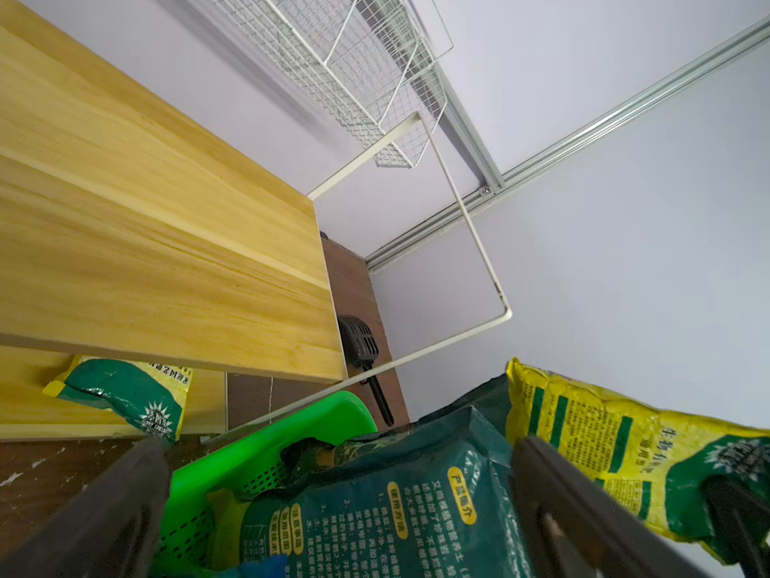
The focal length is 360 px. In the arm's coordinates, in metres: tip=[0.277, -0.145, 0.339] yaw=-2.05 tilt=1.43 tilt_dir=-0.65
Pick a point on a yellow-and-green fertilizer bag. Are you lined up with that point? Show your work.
Yellow-and-green fertilizer bag: pixel (622, 435)
Where the gripper would land if lowered straight down: (106, 544)
Offset right in the image ≈ 0.183 m
Offset up in the image ≈ 0.052 m
Image right, in the arm's axes = (cos(yaw), sin(yaw)) = (cos(-2.05), sin(-2.05)) = (-0.461, -0.887)
Image up, in the arm's axes = (-sin(yaw), cos(yaw)) = (0.887, -0.461)
Move = offset right * image right + offset up * image up = 0.183 * (-0.461, -0.887) + 0.052 * (0.887, -0.461) = (-0.038, -0.186) m
Goal = tip + move = (0.277, -0.145) + (-0.038, -0.186) = (0.239, -0.331) m
Length of the move = sqrt((-0.038)^2 + (-0.186)^2) = 0.190 m
Lined up (within 0.02 m)? 0.190 >= 0.02, so no
